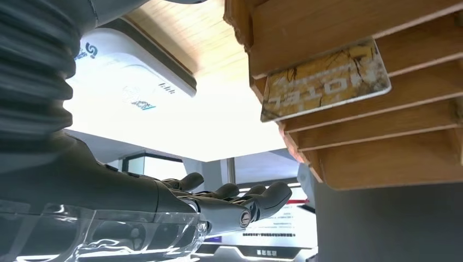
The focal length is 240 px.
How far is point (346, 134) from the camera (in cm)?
16.8
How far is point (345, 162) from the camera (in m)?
0.204
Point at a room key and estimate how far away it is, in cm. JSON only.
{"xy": [326, 80], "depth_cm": 10.1}
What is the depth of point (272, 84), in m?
0.121
